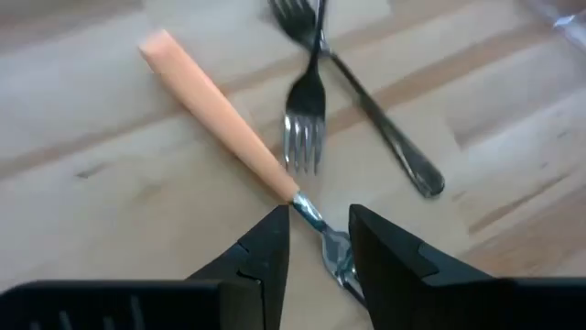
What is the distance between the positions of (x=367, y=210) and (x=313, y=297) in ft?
0.250

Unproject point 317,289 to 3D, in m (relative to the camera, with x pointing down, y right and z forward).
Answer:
(0.063, 0.012, 0.154)

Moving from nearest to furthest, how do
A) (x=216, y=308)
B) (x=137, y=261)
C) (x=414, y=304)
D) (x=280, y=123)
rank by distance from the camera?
(x=216, y=308) → (x=414, y=304) → (x=137, y=261) → (x=280, y=123)

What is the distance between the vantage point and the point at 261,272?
0.060 meters

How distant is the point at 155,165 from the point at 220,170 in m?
0.032

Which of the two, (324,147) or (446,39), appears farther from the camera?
(446,39)

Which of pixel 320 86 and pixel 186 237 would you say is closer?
pixel 186 237

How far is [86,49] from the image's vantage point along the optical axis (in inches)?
6.04

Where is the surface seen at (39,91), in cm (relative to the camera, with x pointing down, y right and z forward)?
(-3.8, -12.7, 14.6)

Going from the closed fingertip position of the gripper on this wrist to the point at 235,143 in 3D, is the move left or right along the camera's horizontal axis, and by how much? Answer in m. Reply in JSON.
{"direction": "left", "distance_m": 0.040}

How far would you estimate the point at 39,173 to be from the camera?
0.140 meters

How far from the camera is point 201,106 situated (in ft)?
0.487

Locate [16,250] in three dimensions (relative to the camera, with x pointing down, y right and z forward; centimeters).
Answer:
(3.8, -12.6, 13.3)

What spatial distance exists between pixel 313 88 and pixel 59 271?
156mm

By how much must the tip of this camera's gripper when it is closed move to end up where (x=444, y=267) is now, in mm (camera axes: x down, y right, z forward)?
(2, 21, -48)

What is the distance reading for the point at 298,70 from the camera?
0.174 meters

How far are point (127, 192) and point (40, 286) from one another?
123mm

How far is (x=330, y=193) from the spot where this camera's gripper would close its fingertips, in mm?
56

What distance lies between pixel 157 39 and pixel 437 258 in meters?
0.160

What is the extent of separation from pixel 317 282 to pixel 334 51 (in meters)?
0.134

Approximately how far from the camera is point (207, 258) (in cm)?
14.7

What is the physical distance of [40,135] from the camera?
5.62 inches

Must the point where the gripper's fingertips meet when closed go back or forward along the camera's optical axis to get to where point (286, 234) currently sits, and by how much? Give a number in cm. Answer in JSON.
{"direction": "back", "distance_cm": 2.4}

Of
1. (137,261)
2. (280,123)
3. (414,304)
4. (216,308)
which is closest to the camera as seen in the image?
(216,308)

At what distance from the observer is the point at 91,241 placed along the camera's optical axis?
0.456 ft

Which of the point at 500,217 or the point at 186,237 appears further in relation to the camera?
the point at 500,217

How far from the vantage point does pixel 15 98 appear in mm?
143
